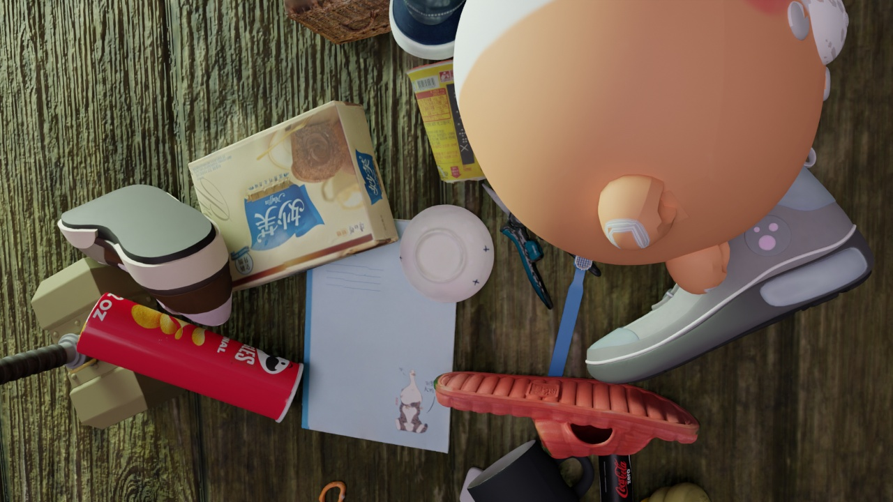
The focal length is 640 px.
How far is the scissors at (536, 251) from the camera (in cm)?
64.5
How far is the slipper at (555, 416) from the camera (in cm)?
61.3
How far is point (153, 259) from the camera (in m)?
0.66
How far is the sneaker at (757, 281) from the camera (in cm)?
58.0
